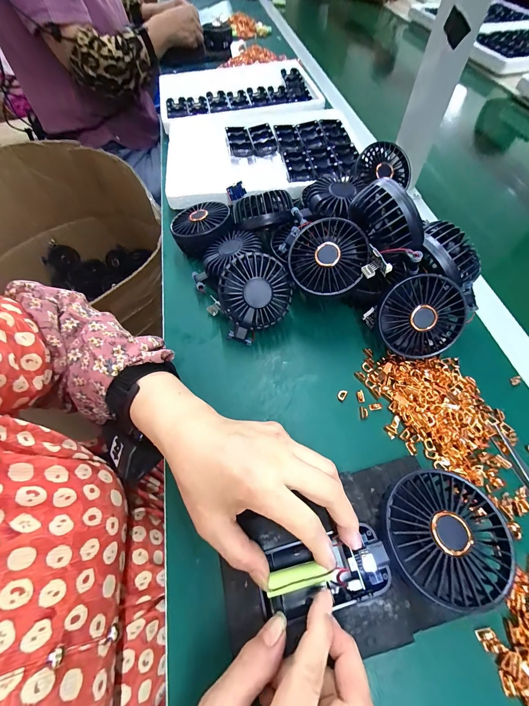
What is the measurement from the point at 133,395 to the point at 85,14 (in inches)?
66.51

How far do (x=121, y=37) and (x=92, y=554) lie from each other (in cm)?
177.6

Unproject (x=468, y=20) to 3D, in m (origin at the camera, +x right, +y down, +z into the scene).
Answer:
(0.250, -0.407, 0.351)

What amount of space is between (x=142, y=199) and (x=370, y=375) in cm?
96.1

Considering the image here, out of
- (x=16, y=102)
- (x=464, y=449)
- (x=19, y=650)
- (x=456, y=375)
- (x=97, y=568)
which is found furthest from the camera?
(x=16, y=102)

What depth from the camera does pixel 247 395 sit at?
12.37 inches

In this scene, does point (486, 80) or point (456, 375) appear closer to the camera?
point (456, 375)

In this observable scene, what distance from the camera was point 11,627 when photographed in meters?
0.165

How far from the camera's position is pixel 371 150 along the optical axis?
0.455 m

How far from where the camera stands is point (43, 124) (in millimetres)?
1136

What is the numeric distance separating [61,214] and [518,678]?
1.550 metres

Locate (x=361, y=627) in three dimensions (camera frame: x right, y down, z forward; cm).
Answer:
(6.8, 19.3, 20.1)

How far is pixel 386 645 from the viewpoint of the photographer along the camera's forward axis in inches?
7.84

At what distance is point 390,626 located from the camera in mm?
201

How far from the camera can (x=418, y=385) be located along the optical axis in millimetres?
310

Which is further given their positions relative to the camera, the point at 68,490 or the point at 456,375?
the point at 456,375

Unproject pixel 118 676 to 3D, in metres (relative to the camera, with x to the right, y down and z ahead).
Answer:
(-0.117, 0.259, 0.230)

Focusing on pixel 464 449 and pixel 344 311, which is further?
pixel 344 311

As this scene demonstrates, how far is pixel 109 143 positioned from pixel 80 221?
0.348 m

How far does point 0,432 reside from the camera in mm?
200

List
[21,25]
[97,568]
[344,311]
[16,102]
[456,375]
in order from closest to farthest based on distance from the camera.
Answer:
[97,568]
[456,375]
[344,311]
[21,25]
[16,102]

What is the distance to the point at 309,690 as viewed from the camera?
0.156m

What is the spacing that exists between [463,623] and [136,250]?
1332mm
